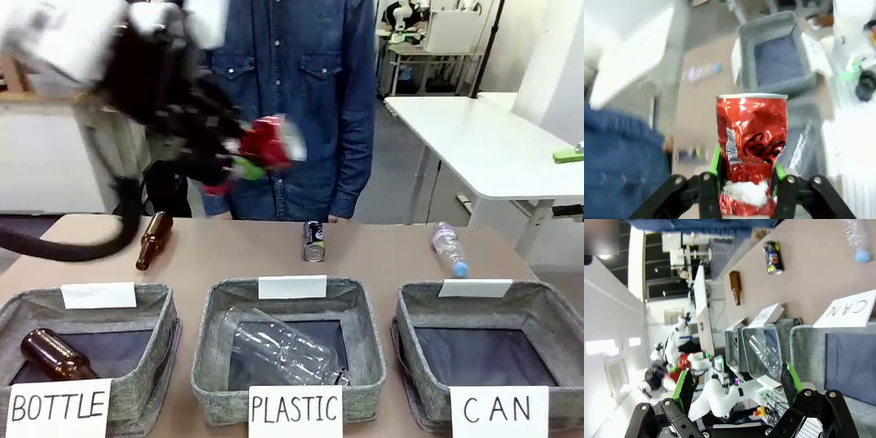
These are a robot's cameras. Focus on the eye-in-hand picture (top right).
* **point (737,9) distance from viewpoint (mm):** 1482
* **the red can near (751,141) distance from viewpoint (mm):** 112
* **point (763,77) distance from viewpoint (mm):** 614
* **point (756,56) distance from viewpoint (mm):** 660
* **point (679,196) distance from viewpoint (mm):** 99
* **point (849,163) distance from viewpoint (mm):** 504
